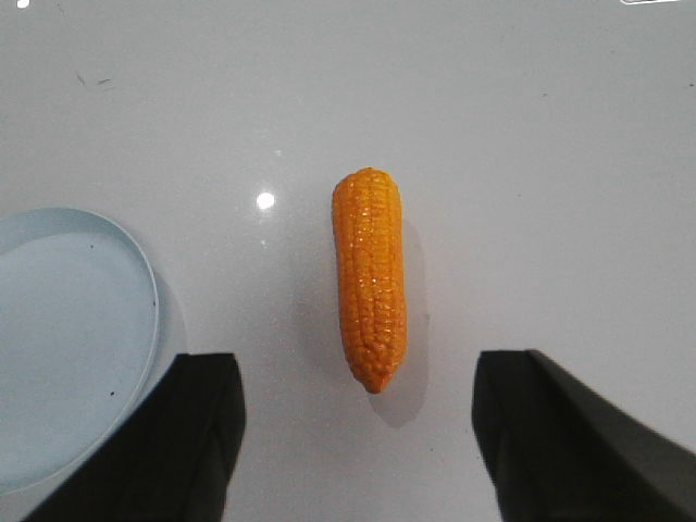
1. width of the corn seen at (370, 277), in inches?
I'd say 1.5in.
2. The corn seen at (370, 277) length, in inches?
Roughly 5.3in at its longest.
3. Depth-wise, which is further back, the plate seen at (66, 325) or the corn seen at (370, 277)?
The plate is the more distant one.
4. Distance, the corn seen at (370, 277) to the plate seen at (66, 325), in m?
I'd say 0.210m.
